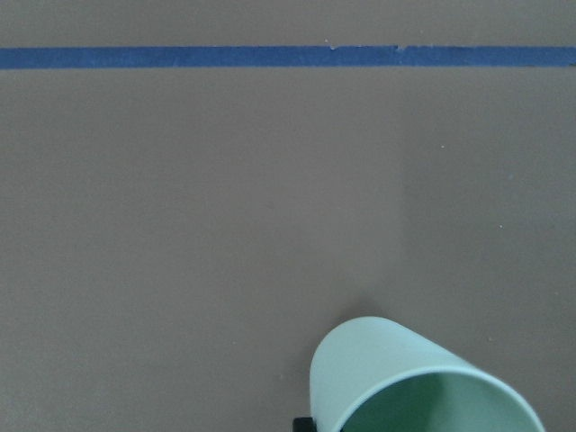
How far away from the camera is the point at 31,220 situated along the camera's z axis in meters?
0.20

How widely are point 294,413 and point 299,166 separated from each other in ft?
0.42

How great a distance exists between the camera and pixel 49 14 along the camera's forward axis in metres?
0.19

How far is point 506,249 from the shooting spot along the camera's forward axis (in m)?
0.21

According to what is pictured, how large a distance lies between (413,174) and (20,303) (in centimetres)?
20.7

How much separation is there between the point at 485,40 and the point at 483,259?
108 mm

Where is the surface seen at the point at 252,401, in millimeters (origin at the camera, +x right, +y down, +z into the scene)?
(-18, 96, 217)

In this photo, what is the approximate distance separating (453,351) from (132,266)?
6.68 inches

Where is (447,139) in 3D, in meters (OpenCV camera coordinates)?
(0.079, -0.039, 0.206)

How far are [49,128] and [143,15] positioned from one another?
2.75 inches

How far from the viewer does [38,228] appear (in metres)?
0.20

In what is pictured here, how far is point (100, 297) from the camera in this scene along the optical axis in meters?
0.21

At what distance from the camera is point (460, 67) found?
0.664 ft

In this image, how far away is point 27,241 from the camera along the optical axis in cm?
20.5

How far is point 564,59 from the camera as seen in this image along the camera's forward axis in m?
0.20

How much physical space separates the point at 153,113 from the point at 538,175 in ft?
0.63

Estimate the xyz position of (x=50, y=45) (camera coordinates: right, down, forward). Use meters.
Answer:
(-0.112, -0.081, 0.196)

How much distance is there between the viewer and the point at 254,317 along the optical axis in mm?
212
